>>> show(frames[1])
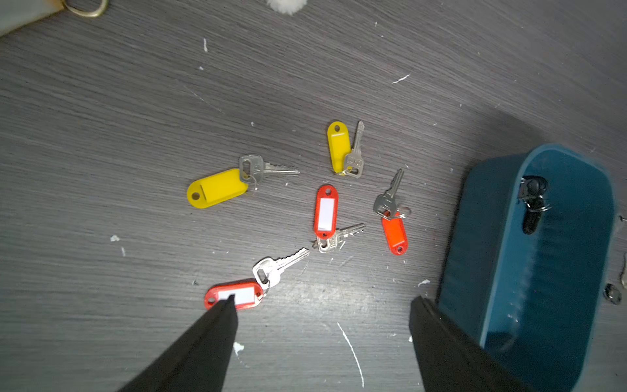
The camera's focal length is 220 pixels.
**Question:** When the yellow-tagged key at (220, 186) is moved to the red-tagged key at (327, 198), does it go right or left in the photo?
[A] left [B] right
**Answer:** [B] right

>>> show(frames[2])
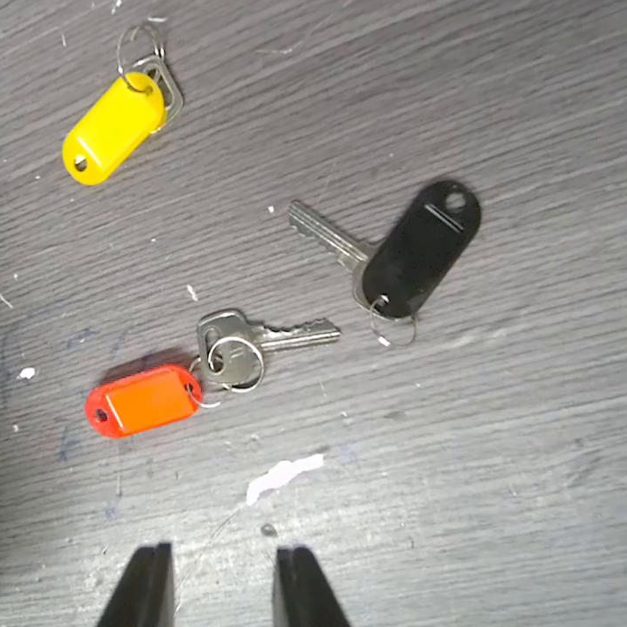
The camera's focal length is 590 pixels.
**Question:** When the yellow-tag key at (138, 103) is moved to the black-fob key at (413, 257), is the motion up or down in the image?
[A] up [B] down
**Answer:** [B] down

